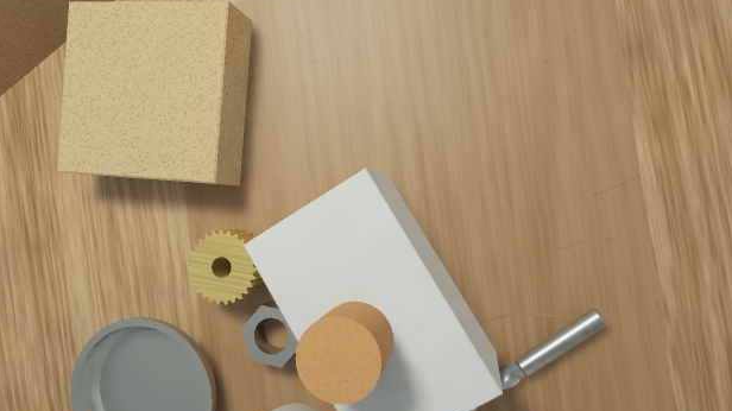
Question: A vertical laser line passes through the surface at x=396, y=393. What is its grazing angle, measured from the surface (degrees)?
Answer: 90

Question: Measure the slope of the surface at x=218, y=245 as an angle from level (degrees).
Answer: 0

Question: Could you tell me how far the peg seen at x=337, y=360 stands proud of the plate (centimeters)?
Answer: 3

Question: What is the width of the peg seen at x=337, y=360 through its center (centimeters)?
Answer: 3

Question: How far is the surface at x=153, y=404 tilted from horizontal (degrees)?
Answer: 0

